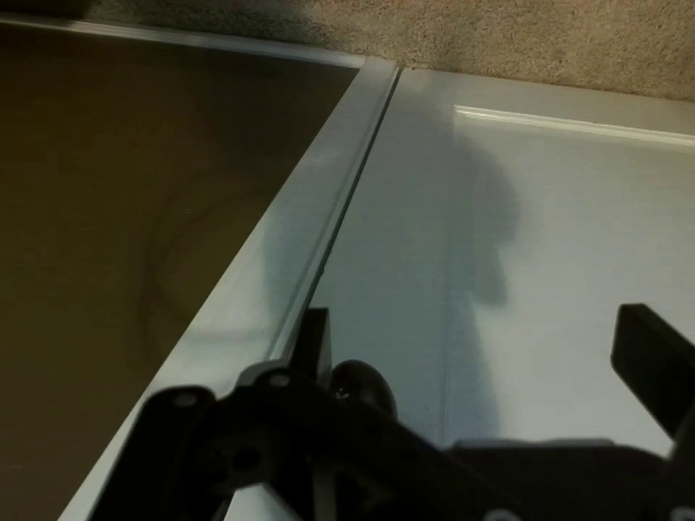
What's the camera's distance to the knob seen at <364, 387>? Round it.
About 25 cm.

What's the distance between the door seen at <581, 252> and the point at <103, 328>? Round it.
About 42 cm.

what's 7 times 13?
91

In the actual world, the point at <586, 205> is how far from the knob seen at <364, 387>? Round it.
About 46 cm.

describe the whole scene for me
A black gripper is in front of a white panelled door, with a dark rounded knob near its left finger. A white frame edge and a dark brown surface are on the left, and beige carpet runs along the top. A shadow falls across the door.

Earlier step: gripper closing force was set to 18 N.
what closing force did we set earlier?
18 N

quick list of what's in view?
White panelled door, frame, dark knob, carpet, brown surface, black gripper

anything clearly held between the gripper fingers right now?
Nothing clearly held; a dark knob is near one finger

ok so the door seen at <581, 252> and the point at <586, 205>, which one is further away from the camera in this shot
The point at <586, 205>.

